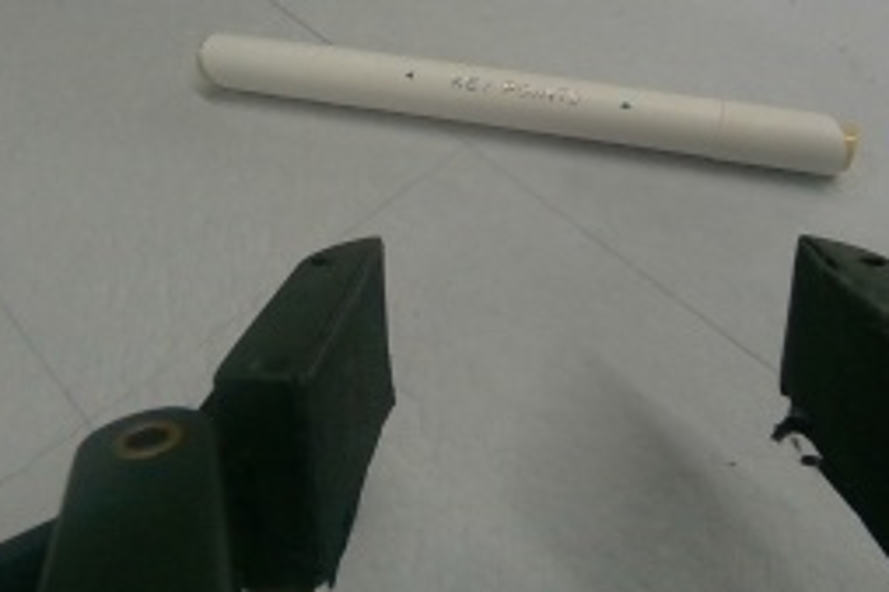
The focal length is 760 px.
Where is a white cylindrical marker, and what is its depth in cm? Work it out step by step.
Location: (523, 103)
Edges: (197, 56), (856, 150)
Size in the image = √((856 - 197)² + (150 - 56)²) = 666 px
Physical size ≈ 14.6 cm
Depth = focal length · physical size / size in the image = 760 · 14.6 / 666 = 16.7 cm
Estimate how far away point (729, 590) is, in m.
0.12
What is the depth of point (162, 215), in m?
0.16
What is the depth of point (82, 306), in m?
0.15
